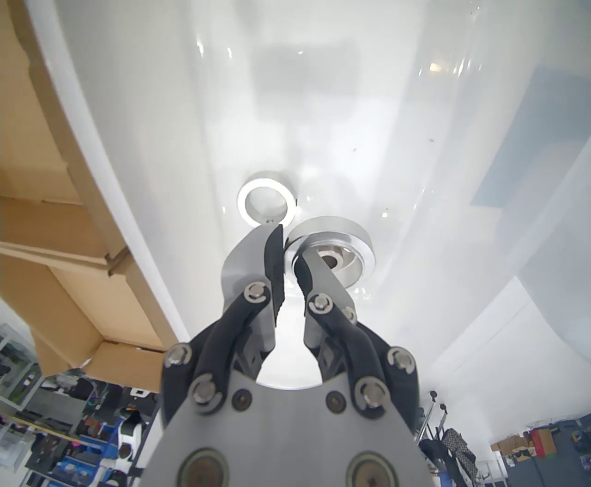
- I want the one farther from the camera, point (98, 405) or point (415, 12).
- Point (98, 405).
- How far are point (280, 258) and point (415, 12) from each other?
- 6.3 in.
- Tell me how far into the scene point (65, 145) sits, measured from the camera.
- 4.7 in.
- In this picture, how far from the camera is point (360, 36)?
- 4.8 in.
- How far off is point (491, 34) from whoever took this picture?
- 4.4 in.
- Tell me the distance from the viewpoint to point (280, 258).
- 4.9 in.
